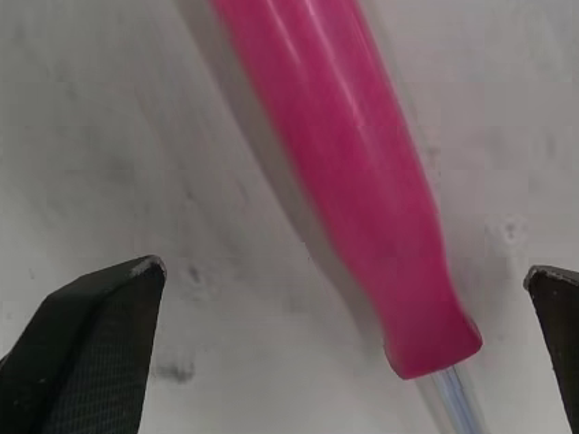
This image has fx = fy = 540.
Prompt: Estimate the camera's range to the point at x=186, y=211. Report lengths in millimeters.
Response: 105 mm.

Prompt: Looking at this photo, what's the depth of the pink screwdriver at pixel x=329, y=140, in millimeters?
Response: 85 mm.

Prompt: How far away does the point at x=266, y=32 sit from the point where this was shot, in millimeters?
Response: 80 mm.

